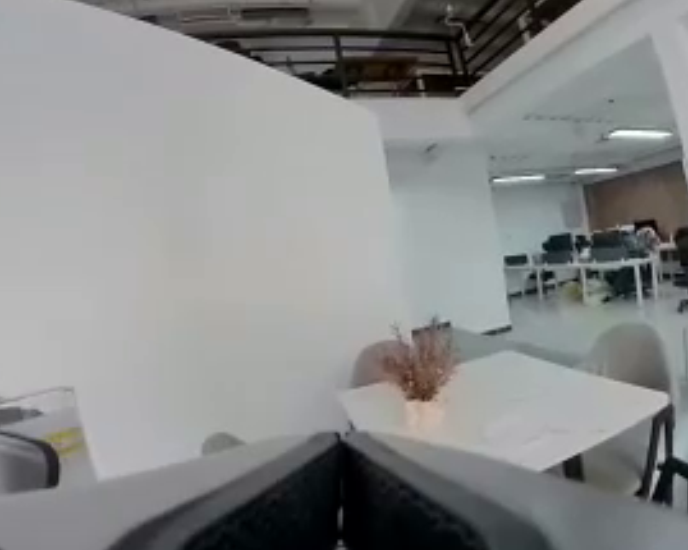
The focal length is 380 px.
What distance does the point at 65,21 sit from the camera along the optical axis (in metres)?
1.533

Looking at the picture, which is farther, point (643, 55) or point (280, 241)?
point (643, 55)

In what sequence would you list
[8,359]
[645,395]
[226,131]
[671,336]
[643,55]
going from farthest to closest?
1. [671,336]
2. [643,55]
3. [226,131]
4. [8,359]
5. [645,395]

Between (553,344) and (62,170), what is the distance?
467.3 centimetres

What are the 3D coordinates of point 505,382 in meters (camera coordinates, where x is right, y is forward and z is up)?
(0.507, 1.159, -0.342)

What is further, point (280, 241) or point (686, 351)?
point (686, 351)

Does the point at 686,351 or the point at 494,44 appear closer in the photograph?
the point at 686,351

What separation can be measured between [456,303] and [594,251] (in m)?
2.535

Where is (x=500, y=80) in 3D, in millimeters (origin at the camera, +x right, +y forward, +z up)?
(1542, 3387, 1888)

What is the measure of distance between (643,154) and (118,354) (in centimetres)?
739.0

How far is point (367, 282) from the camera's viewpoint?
2.094 metres

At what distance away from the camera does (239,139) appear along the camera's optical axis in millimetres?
1877

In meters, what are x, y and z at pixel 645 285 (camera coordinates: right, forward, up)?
(4.797, 5.299, -0.217)

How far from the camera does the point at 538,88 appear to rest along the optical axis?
3.031 metres

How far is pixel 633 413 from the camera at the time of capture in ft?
2.528

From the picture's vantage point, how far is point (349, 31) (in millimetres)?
3756

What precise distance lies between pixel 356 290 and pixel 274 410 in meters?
0.746

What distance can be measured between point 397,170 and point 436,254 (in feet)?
4.188

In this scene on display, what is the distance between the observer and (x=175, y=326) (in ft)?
5.473

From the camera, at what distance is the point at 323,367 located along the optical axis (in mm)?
1941

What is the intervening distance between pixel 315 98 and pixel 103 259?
4.675 ft

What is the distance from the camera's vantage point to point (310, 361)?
6.287 feet

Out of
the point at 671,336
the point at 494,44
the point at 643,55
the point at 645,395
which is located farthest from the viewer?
the point at 494,44
